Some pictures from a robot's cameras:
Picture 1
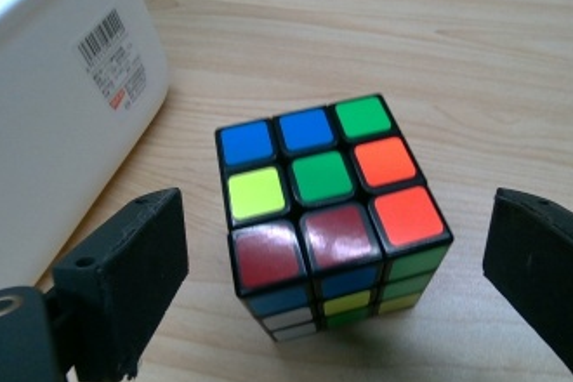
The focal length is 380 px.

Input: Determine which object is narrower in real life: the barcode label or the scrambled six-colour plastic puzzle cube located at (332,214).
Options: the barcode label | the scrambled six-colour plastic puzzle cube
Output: the barcode label
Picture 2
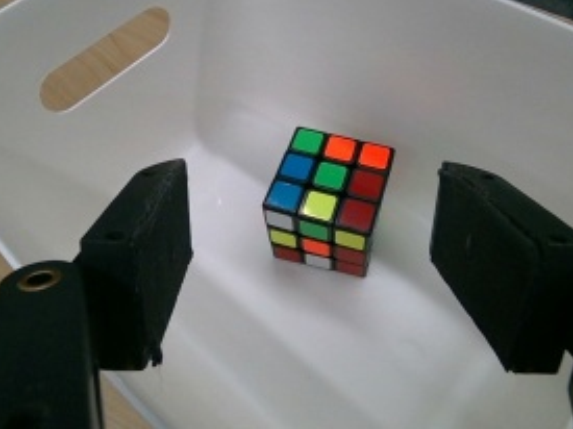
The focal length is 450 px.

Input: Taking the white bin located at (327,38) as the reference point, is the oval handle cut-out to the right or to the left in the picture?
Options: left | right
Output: left
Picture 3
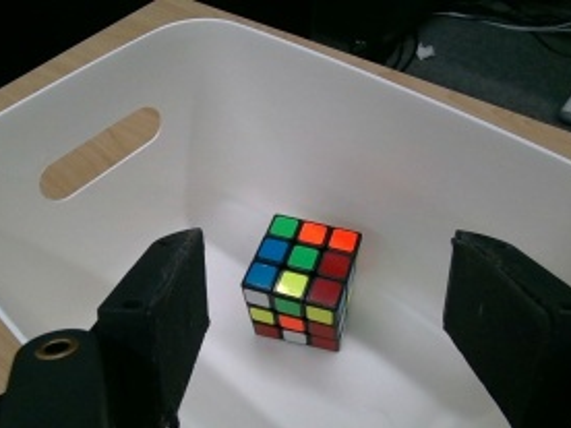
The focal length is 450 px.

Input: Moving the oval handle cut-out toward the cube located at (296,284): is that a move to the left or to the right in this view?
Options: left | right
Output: right
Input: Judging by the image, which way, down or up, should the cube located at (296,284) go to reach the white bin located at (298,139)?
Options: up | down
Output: up
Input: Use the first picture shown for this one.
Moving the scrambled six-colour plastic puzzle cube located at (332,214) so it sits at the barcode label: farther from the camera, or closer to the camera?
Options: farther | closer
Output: farther
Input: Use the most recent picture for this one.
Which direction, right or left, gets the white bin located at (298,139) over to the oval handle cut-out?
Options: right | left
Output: left
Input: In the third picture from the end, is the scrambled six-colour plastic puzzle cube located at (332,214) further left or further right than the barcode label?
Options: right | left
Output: right
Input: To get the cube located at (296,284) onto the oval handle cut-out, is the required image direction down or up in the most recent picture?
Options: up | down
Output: up
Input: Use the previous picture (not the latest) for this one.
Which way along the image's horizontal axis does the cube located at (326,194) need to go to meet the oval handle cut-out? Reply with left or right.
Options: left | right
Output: left
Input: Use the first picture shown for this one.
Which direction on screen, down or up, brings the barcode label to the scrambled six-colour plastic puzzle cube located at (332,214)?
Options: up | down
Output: down
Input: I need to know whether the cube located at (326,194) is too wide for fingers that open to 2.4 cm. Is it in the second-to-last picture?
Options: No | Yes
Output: Yes
